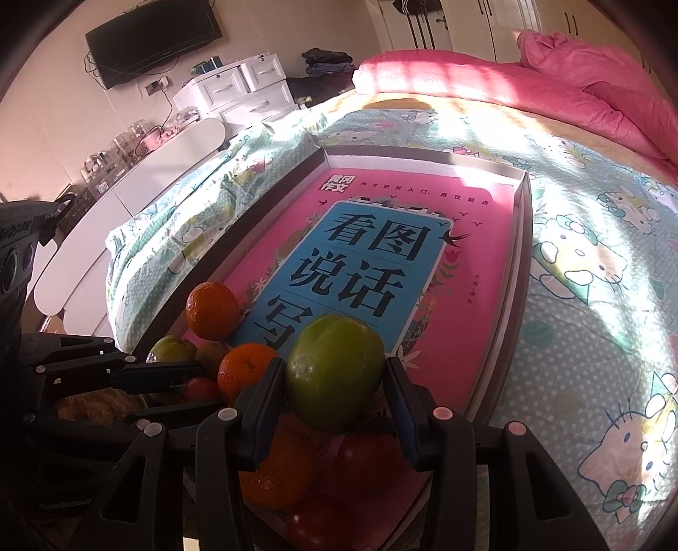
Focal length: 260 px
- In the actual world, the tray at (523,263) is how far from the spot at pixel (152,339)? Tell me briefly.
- Roughly 0.272 m.
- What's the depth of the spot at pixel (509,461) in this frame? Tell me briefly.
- Looks like 0.050 m.
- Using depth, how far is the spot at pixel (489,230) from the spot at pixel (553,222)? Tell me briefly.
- I'd say 0.079 m.
